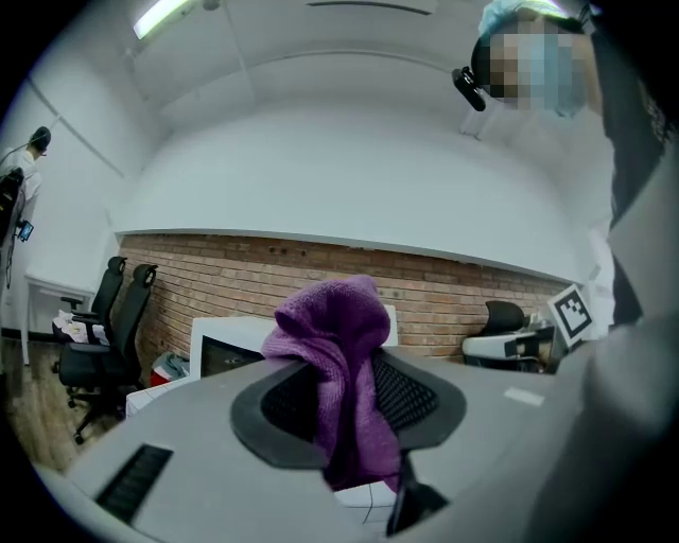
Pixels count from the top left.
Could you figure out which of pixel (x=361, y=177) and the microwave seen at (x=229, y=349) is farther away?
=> pixel (x=361, y=177)
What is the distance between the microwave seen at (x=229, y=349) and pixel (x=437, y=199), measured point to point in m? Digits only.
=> 1.152
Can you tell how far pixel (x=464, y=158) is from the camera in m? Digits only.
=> 0.931
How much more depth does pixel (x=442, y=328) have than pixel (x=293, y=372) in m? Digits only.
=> 0.707
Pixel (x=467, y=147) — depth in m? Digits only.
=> 0.972
